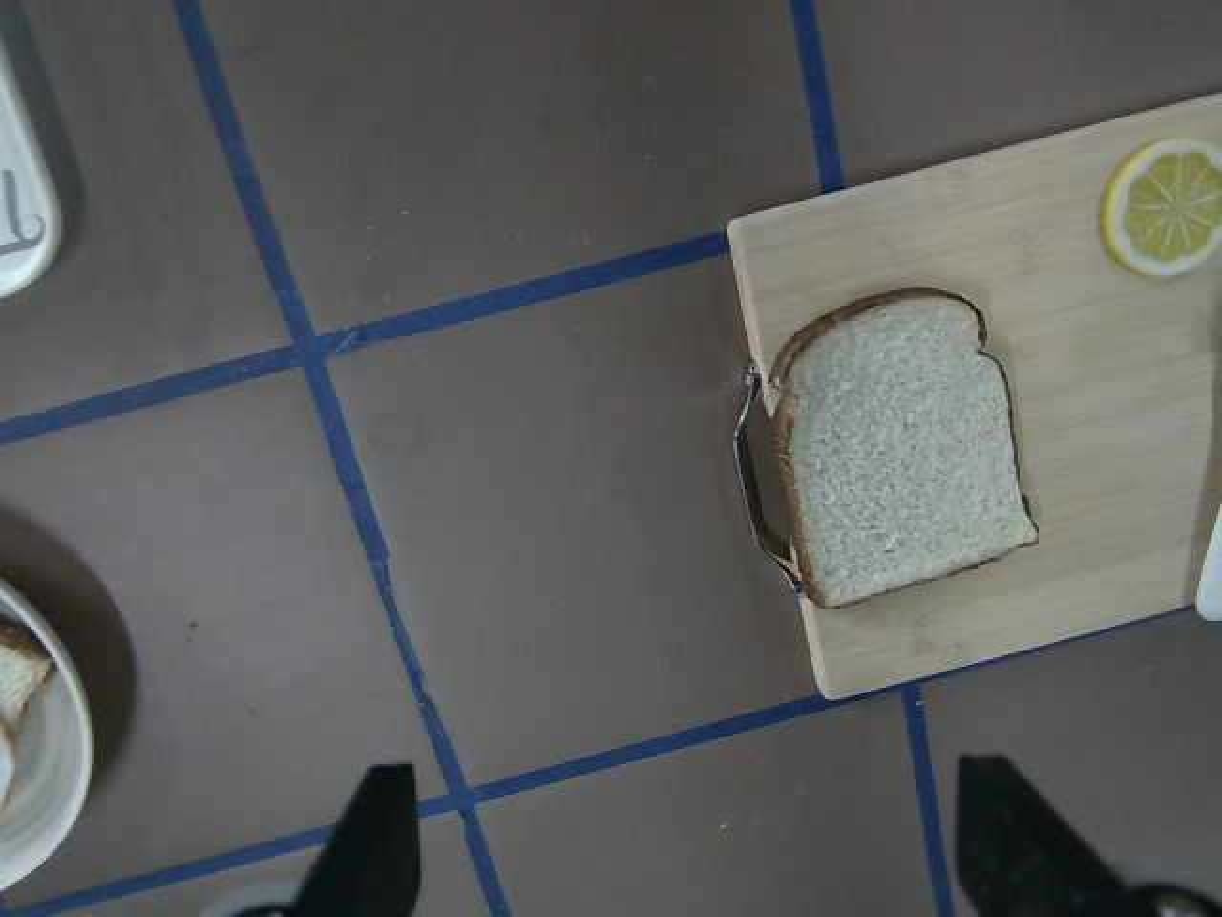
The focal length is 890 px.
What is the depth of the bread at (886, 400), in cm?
41.2
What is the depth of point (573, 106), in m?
0.36
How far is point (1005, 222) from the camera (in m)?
0.38
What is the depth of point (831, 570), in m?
0.40
